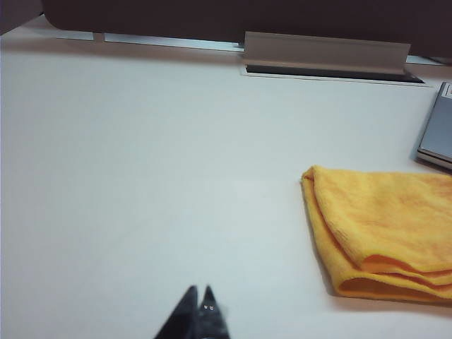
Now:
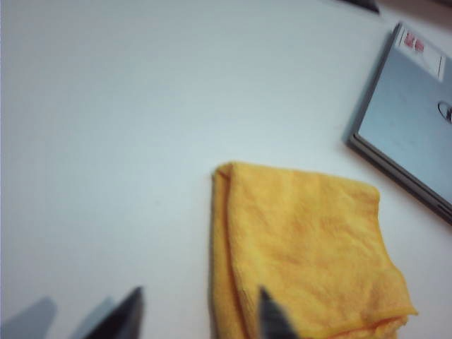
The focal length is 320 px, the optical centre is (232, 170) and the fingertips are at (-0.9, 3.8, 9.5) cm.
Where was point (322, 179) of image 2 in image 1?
[393, 173]
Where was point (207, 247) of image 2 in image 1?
[305, 220]
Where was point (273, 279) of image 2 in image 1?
[365, 236]
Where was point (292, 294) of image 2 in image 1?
[386, 245]
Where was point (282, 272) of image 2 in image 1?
[372, 232]
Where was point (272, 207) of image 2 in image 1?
[352, 191]
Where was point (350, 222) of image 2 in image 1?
[429, 199]
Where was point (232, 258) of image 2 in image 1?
[325, 217]
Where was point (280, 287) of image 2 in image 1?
[373, 241]
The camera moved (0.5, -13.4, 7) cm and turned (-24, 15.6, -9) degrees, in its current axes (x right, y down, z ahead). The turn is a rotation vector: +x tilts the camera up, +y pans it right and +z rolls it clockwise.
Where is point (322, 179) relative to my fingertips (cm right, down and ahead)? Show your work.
Match in image 1: (393, 173)
Lens distortion: small
Corrected for the turn = (393, 173) rotated by (24, -15.6, 9) degrees = (309, 56)
Parallax in y = 56 − 179 = -123 px
Pixels from centre = 56 − 170 = -114 px
Depth = (focal length × move down − pixels from centre × move ahead) / parallax = (320 × (-13.4) − (-114) × 7) / (-123) = (-4288 − (-798)) / (-123) = -3490 / (-123) = 28.4 cm
Right of the camera = (x − centre x) × depth / focal length = (322 − 232) × 28.4 / 320 = 8.0 cm
Down from the camera = (y − centre y) × depth / focal length = (179 − 170) × 28.4 / 320 = 0.8 cm
From the fingertips = (right, down, depth) − fingertips = (8.0, 0.8, 28.4) − (-0.9, 3.8, 9.5) = (8.9, -3.0, 18.9) cm
Between the fingers? no
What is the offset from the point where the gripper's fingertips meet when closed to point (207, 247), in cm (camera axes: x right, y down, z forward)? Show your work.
Match in image 1: (305, 220)
Lens distortion: small
Corrected for the turn = (305, 220) rotated by (24, -15.6, 9) degrees = (218, 88)
Parallax in y = 88 − 247 = -159 px
Pixels from centre = 88 − 170 = -82 px
Depth = (focal length × move down − pixels from centre × move ahead) / parallax = (320 × (-13.4) − (-82) × 7) / (-159) = (-4288 − (-574)) / (-159) = -3714 / (-159) = 23.4 cm
Right of the camera = (x − centre x) × depth / focal length = (207 − 232) × 23.4 / 320 = -1.8 cm
Down from the camera = (y − centre y) × depth / focal length = (247 − 170) × 23.4 / 320 = 5.6 cm
From the fingertips = (right, down, depth) − fingertips = (-1.8, 5.6, 23.4) − (-0.9, 3.8, 9.5) = (-0.9, 1.8, 13.9) cm
Between the fingers? no
